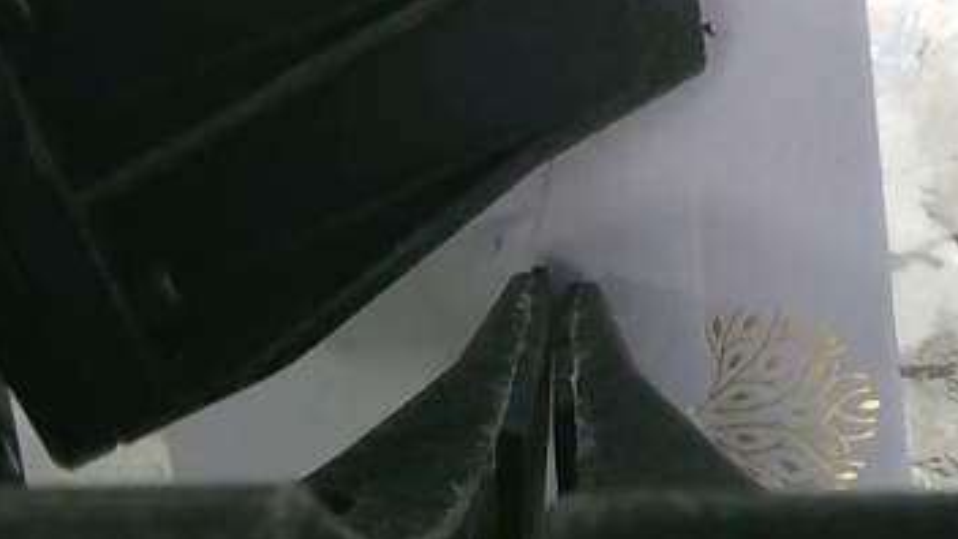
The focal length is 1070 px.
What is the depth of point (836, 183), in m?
0.147
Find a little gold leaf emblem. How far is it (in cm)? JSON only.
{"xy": [787, 393], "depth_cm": 15.2}
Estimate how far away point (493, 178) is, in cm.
12.0
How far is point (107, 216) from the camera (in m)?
0.089
